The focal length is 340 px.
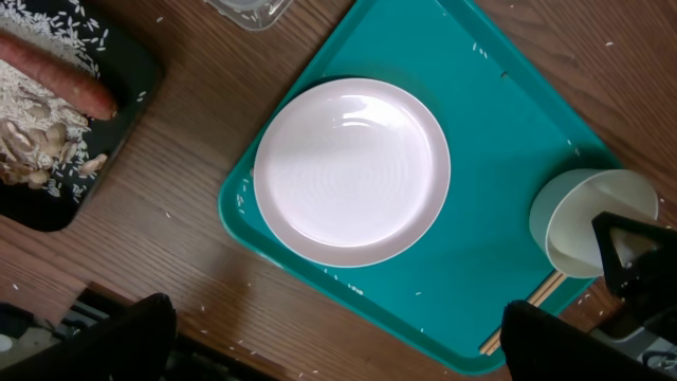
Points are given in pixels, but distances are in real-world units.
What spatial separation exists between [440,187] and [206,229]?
239 mm

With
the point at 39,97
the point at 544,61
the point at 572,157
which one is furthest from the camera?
the point at 572,157

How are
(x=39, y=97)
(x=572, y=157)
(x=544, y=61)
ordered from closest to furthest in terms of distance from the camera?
(x=39, y=97), (x=544, y=61), (x=572, y=157)

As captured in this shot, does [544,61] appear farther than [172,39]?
Yes

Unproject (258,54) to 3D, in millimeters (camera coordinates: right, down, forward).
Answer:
(-71, -119, 297)

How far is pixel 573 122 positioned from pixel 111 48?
0.43m

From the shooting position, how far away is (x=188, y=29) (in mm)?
284

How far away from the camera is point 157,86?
29.5cm

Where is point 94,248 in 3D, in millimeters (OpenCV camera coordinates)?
(-244, 56, 338)

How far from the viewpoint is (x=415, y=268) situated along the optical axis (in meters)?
0.39

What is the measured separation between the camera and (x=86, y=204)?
1.055ft

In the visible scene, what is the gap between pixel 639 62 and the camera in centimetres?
33.9

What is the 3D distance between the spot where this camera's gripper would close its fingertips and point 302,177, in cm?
24.7

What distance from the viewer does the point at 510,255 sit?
400 millimetres

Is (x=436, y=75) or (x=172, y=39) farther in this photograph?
(x=436, y=75)

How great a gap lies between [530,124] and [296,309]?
32.0 centimetres

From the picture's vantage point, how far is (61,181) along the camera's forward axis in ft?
1.00

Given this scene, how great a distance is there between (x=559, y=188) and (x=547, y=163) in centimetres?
3.4

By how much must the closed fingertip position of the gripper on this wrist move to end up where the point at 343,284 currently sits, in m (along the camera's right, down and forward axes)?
(0.004, 0.070, 0.290)

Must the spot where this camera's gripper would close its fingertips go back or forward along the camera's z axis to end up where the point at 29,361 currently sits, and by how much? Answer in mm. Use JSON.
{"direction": "back", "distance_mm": 37}

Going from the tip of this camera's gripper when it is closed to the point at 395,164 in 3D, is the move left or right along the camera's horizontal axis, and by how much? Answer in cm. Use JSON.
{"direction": "right", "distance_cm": 5.5}

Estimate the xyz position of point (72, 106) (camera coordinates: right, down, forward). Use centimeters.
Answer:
(-22.3, -7.1, 28.3)

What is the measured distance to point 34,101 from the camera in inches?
10.97

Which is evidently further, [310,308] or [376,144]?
[310,308]

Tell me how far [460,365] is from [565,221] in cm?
23.2

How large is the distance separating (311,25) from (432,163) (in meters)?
0.17

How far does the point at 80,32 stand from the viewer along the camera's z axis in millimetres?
270
